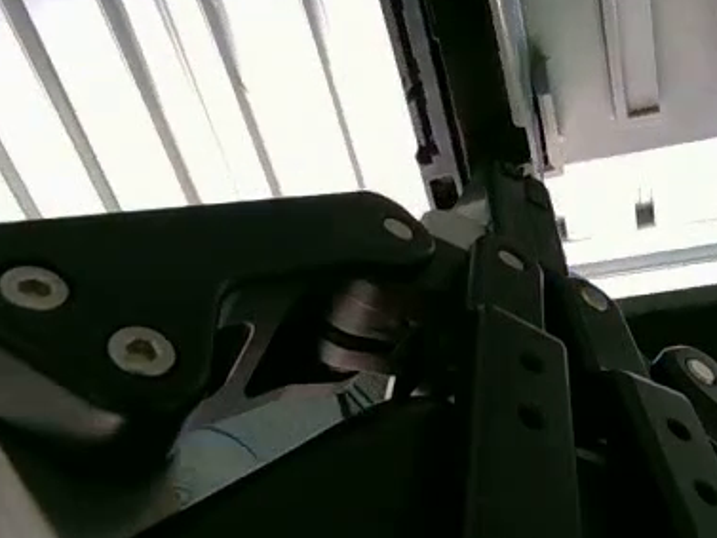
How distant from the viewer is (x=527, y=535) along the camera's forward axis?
6.7 cm

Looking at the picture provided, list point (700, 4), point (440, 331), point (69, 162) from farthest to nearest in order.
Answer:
point (69, 162) > point (700, 4) > point (440, 331)

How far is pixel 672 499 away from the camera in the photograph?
0.078 metres

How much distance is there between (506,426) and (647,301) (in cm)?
132.0

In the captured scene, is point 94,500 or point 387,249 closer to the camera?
point 94,500

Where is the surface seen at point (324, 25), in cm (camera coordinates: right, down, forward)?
(-1.3, -9.8, 30.4)

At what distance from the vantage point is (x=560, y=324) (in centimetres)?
11.7

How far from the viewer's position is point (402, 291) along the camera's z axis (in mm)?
110

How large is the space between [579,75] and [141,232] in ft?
0.777

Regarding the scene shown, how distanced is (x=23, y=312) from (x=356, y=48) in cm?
24.9

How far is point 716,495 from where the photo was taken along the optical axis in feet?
0.266

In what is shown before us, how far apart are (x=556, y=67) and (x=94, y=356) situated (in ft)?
0.827

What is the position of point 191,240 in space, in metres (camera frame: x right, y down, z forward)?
(-0.020, -0.003, 0.094)

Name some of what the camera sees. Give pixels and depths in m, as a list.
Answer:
- disk [445,37]: 0.145 m

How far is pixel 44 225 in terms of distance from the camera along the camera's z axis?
87 millimetres

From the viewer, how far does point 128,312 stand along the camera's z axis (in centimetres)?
8.2

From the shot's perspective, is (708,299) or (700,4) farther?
(708,299)

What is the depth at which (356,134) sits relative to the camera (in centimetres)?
32.6
